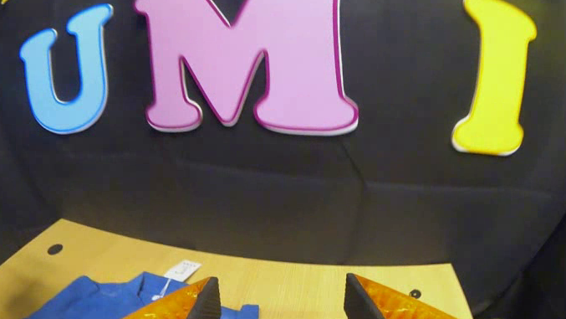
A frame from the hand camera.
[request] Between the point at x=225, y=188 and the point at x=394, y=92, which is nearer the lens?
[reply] point at x=394, y=92
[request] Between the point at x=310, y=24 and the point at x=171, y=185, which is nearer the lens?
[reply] point at x=310, y=24
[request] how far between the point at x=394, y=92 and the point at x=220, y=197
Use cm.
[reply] 35.6
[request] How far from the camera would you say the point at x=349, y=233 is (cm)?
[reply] 46.8
